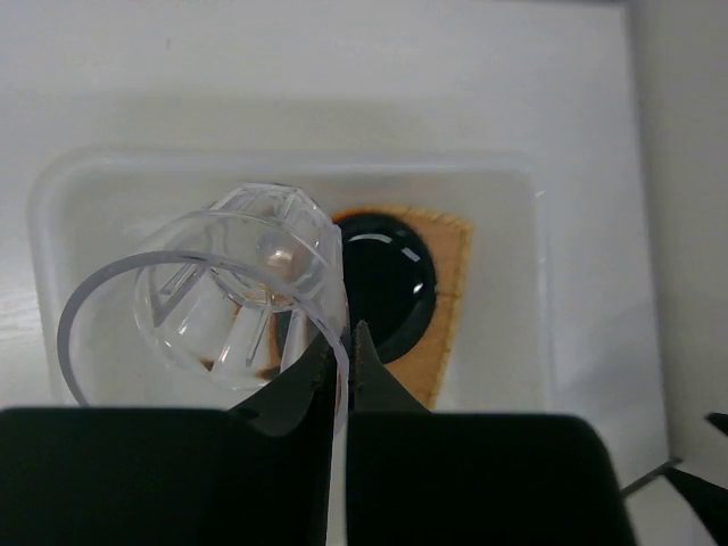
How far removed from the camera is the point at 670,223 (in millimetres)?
658

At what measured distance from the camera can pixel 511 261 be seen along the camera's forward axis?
0.430m

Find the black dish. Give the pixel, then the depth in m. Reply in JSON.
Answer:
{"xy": [391, 283], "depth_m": 0.450}

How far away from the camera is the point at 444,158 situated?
36.0cm

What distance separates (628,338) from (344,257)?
487 mm

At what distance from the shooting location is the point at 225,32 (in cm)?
40.0

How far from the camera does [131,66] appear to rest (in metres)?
0.369

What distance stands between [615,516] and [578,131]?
0.667 meters

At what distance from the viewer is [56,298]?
0.832ft

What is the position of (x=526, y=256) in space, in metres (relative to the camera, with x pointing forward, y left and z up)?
(0.416, -0.151, 0.019)

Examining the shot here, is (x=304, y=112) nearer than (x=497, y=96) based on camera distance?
Yes

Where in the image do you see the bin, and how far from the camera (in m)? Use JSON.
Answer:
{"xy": [518, 182], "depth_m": 0.401}

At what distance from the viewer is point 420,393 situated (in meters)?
0.448

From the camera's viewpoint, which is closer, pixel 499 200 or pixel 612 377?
pixel 499 200

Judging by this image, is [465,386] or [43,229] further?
[465,386]

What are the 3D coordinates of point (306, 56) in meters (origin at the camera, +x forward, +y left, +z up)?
(0.433, 0.056, 0.215)

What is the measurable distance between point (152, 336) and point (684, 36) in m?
0.740

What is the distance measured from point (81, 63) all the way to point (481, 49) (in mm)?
416

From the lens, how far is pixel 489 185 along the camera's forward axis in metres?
0.414

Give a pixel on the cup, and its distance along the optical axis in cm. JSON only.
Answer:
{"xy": [228, 283], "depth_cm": 20.5}
